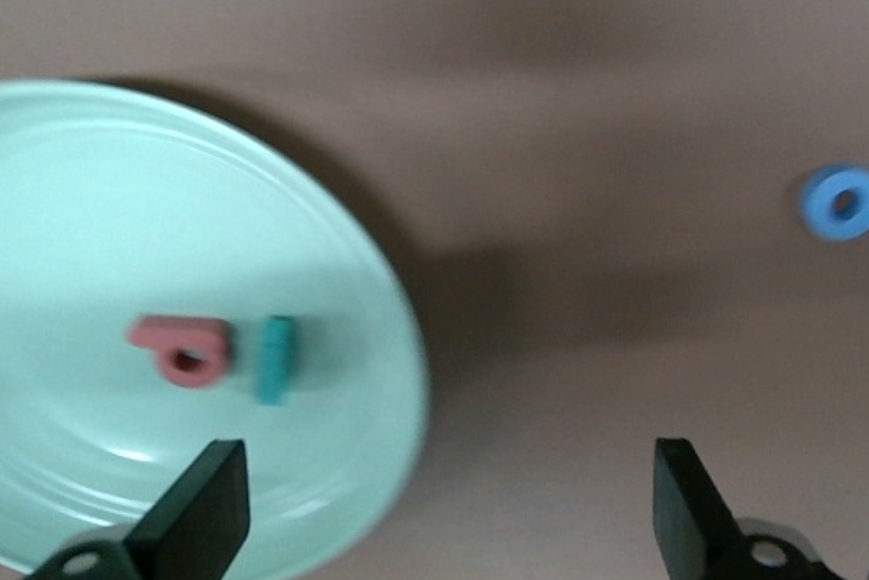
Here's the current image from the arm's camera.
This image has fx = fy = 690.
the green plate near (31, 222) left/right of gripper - left
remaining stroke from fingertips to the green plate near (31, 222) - 2.4 in
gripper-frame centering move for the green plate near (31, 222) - left by 5.5 in, up by 1.9 in
